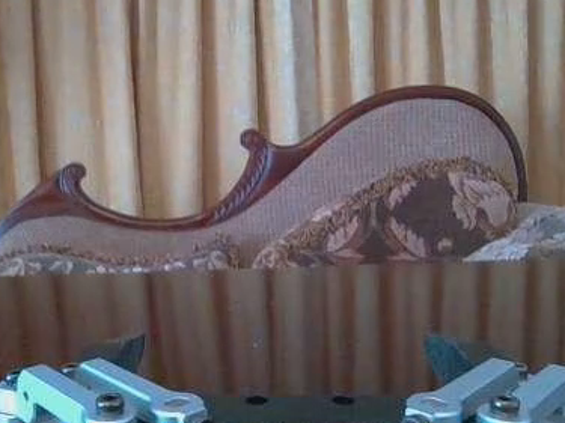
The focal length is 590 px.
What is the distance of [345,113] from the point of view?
179.4 centimetres

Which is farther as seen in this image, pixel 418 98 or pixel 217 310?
pixel 418 98

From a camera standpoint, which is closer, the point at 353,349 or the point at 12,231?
the point at 353,349

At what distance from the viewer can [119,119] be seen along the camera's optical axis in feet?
7.456

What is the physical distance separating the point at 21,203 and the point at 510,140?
4.892 ft

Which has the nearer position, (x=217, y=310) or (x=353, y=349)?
(x=353, y=349)

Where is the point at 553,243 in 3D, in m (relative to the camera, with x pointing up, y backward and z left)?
(-0.069, -1.308, -0.590)

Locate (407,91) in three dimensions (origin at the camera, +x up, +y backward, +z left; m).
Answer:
(0.359, -1.766, -0.370)

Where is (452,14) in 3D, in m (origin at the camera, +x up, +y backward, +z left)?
(0.760, -2.285, -0.653)

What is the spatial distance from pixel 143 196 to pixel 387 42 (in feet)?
3.715

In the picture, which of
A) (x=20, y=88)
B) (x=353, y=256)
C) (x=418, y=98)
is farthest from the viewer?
(x=20, y=88)

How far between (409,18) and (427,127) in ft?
2.447

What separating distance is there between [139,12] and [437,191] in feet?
4.597

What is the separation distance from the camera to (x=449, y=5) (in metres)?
2.283

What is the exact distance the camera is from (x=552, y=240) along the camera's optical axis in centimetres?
133.5

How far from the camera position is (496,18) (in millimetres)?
2281

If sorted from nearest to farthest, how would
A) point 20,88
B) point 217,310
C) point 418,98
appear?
point 217,310 < point 418,98 < point 20,88

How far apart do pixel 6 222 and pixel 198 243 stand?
61.7cm

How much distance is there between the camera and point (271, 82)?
7.451ft

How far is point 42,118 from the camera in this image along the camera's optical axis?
90.90 inches

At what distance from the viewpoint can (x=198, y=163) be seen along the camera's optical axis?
2311mm

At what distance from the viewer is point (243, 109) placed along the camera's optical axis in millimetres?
2275

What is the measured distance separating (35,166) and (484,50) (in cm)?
181.8
